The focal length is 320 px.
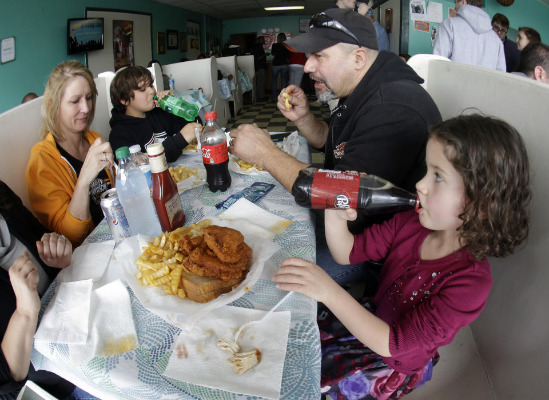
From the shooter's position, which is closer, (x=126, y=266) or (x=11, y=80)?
(x=126, y=266)

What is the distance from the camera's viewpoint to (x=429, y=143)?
0.87 m

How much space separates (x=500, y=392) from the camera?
1114mm

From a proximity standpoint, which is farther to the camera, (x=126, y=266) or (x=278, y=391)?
(x=126, y=266)

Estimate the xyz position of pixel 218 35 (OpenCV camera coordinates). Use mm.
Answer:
(-2417, -7043, 13867)

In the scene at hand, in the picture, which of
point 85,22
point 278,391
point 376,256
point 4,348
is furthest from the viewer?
point 85,22

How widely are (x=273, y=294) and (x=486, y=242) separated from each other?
539 mm

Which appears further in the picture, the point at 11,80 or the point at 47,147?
the point at 11,80

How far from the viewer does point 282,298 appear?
2.57 feet

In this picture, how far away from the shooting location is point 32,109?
5.37 ft

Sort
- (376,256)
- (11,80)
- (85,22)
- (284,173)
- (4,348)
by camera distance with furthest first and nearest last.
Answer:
(85,22) → (11,80) → (284,173) → (376,256) → (4,348)

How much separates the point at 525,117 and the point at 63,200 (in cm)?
172

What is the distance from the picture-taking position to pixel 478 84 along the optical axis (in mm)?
1302

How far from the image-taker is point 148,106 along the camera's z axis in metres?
2.24

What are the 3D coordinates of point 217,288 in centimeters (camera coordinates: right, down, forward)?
(-14, 22, 80)

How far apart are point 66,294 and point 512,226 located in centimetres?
112

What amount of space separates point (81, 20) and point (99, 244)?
6.14 meters

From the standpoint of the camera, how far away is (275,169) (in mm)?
1347

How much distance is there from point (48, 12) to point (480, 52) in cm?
578

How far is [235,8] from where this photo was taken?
36.5 feet

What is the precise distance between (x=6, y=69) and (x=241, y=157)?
4332mm

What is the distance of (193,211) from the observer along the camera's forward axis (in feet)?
4.03

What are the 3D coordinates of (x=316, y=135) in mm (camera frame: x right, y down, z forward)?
(249, -382, 1912)
